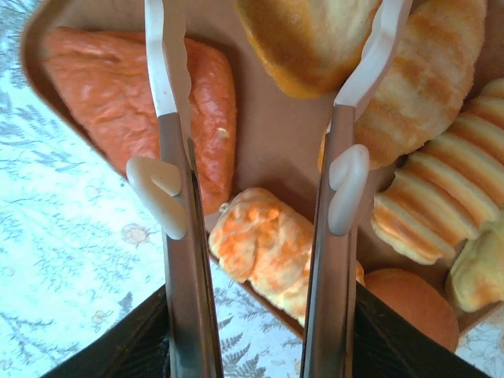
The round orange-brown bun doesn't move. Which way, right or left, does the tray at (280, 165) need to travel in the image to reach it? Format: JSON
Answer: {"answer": "right"}
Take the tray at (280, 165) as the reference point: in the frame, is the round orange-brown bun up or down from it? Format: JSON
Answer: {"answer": "down"}
